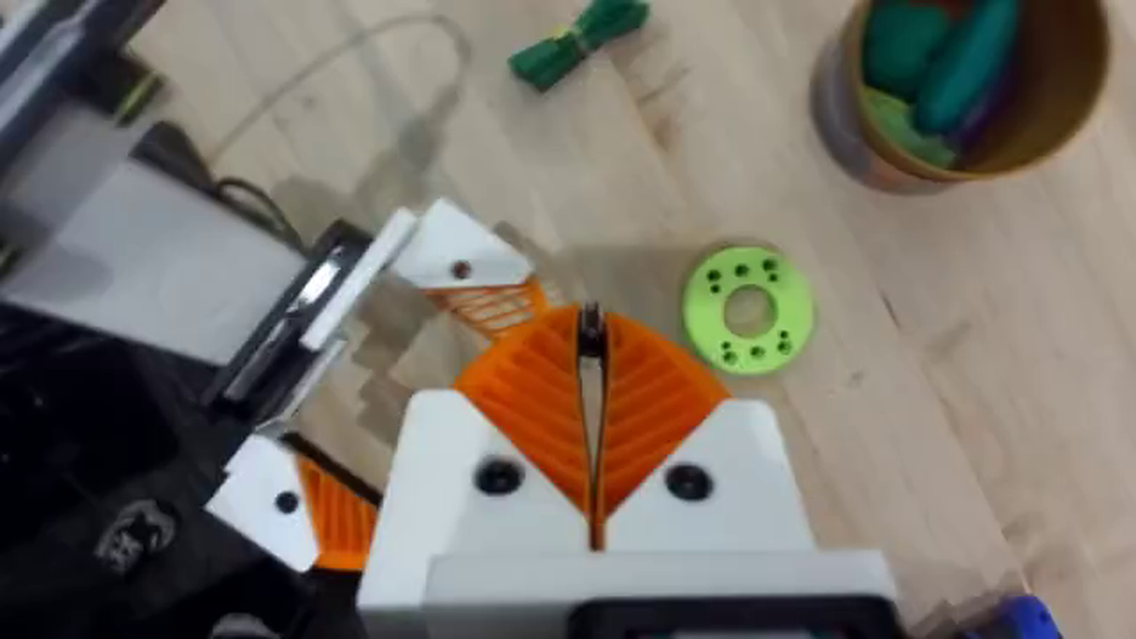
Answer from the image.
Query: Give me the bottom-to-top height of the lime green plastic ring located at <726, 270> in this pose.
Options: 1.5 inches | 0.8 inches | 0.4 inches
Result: 0.8 inches
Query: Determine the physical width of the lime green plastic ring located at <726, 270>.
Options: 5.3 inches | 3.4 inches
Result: 3.4 inches
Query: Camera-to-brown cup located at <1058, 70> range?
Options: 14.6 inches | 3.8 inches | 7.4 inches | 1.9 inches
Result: 14.6 inches
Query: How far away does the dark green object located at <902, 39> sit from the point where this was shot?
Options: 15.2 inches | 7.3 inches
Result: 15.2 inches
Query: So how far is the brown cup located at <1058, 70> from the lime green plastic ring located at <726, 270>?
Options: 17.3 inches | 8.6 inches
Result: 8.6 inches
